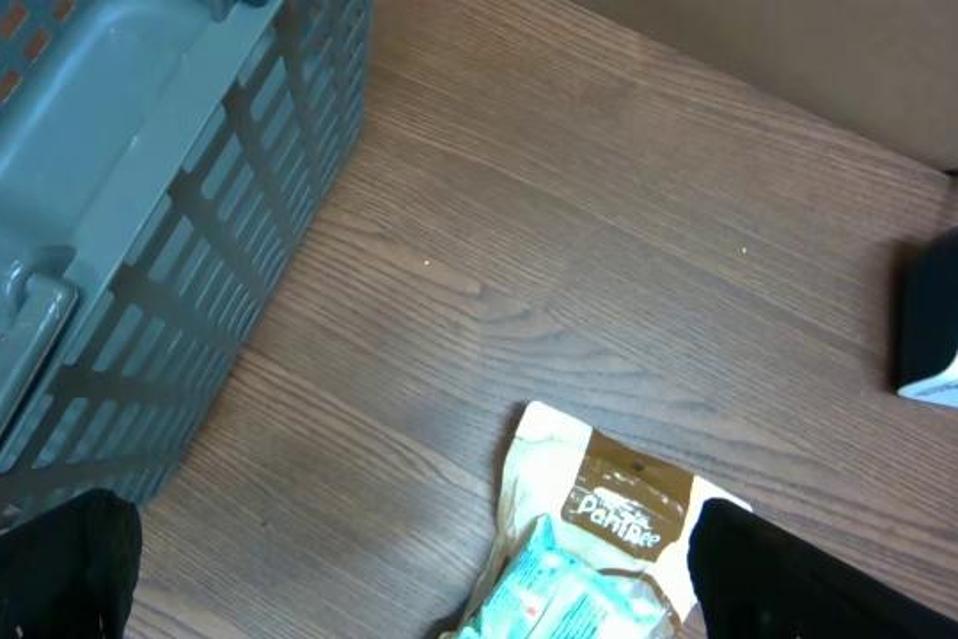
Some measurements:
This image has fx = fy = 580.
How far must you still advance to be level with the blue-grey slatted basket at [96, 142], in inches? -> Approximately 14.3 inches.
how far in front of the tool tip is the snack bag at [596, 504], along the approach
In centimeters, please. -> About 19.6 centimeters along the axis.
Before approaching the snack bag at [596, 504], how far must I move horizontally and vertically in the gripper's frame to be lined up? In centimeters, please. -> It's 11.6 centimeters to the right and 18.3 centimeters down.
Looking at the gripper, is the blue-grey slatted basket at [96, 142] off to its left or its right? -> Left, no doubt.
